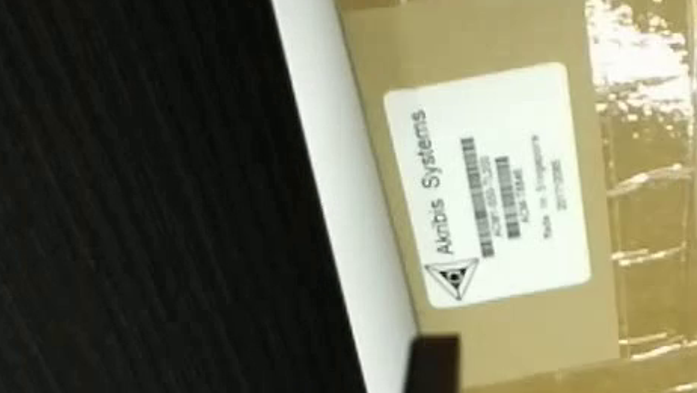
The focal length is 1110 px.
Question: Determine the physical width of the white label.
Answer: I'd say 2.0 inches.

Question: How far from the camera would you say the white label is?
Answer: Depth: 12.5 inches.

